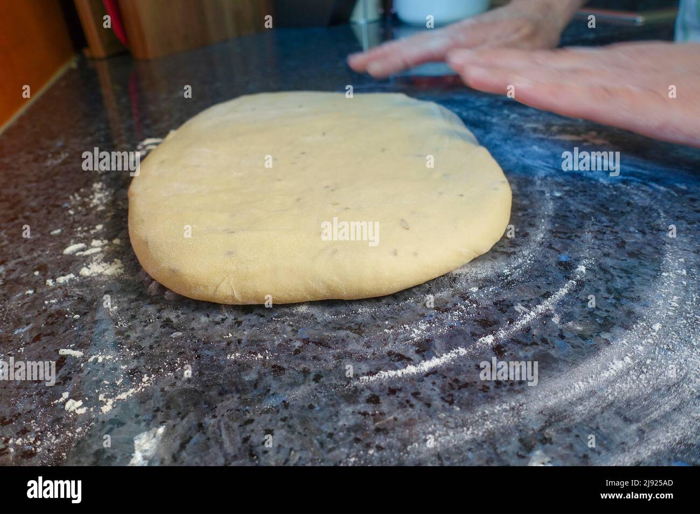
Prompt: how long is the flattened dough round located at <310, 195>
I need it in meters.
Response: A ruler laid along the flattened dough round located at <310, 195> would read about 0.260 meters.

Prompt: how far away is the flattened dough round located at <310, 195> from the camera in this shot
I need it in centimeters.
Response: Seen from the camera, the flattened dough round located at <310, 195> lies at a depth of 46.7 centimeters.

